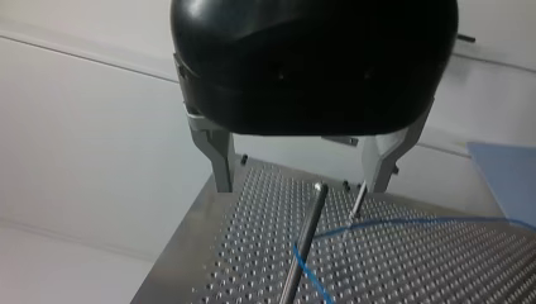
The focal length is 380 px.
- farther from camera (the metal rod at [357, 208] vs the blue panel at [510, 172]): the blue panel
